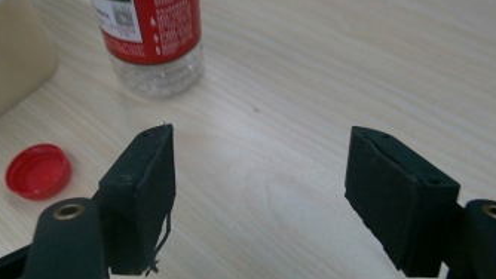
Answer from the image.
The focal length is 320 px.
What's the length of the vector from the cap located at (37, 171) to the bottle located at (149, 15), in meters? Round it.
0.11 m.

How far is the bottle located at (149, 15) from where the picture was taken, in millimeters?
169 mm.

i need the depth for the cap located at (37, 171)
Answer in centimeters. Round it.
19 cm.

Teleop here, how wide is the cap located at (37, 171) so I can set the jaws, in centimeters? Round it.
4 cm.

